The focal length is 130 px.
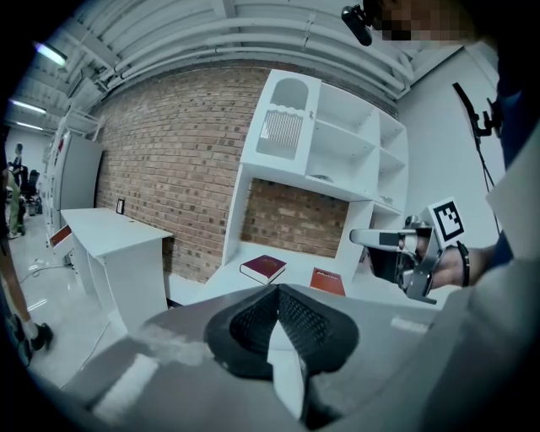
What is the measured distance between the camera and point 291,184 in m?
0.757

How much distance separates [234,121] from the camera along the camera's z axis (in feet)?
2.610

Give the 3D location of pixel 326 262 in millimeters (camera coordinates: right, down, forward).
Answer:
(366, 306, 802)

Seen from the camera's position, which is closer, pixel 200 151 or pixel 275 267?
pixel 275 267

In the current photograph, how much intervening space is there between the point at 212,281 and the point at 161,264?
26.32 inches

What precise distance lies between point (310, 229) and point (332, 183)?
0.394 meters

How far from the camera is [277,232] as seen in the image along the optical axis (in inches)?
34.27

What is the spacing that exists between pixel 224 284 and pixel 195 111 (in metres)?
1.274

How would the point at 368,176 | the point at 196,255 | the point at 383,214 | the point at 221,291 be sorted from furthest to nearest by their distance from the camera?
the point at 196,255, the point at 383,214, the point at 368,176, the point at 221,291

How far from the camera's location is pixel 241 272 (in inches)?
22.09

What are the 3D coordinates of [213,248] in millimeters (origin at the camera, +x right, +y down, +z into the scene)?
(-427, 224, 872)

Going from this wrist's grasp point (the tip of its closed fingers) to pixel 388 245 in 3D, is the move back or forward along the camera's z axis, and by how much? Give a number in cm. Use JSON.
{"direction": "forward", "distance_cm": 3.8}

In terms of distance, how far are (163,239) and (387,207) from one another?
5.203 feet

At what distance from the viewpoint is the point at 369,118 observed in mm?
585

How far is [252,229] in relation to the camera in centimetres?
86.6

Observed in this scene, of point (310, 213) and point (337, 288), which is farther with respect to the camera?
point (310, 213)

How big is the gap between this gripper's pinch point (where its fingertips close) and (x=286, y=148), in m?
0.568

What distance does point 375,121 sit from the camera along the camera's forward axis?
1.734 ft

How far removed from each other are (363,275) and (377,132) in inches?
36.36

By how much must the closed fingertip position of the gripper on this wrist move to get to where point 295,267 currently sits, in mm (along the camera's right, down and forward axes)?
(138, 252, 644)

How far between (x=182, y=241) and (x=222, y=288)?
0.678 m

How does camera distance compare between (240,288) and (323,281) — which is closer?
(240,288)

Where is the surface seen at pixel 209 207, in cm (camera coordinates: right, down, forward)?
(-44.4, -7.2, 85.0)

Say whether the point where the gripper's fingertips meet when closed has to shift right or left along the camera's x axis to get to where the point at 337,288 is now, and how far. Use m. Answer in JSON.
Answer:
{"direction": "right", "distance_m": 0.290}

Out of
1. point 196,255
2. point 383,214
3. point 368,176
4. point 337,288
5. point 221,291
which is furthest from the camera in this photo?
point 196,255

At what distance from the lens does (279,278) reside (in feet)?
1.947

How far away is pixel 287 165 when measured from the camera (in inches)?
20.96
